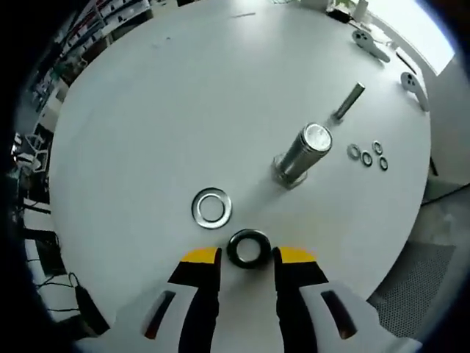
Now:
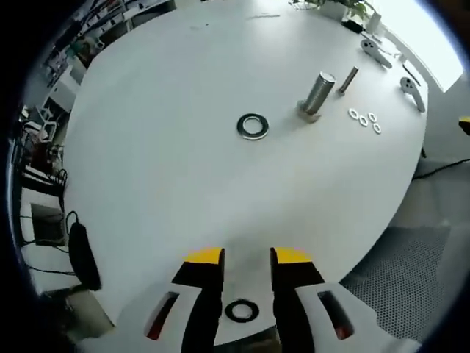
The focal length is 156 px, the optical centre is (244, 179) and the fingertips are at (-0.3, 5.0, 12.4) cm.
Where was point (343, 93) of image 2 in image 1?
[340, 120]
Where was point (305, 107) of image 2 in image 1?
[281, 171]
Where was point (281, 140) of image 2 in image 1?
[252, 218]
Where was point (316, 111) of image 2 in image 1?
[297, 176]
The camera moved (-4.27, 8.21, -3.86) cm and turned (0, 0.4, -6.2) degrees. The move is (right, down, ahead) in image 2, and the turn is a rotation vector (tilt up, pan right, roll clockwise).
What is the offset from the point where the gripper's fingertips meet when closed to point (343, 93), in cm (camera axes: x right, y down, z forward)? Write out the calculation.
Same point in image 1: (340, 120)
Lens distortion: too large to triangulate
Depth by eye ≈ 19.3 cm
Right of the camera ≈ 16.5 cm
Down from the camera ≈ -14.4 cm
Offset = (right, down, depth) - fingertips = (16.5, -14.4, 19.3) - (-0.3, 5.0, 12.4) = (16.8, -19.4, 6.9) cm
Would the fingertips close on that exact spot? no
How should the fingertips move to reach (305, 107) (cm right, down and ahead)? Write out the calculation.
Same point in image 1: (281, 171)
Lens distortion: too large to triangulate
Depth by eye ≈ 16.1 cm
Right of the camera ≈ 7.1 cm
Down from the camera ≈ -8.5 cm
Offset = (right, down, depth) - fingertips = (7.1, -8.5, 16.1) - (-0.3, 5.0, 12.4) = (7.4, -13.5, 3.7) cm
Would the fingertips close on that exact spot? no
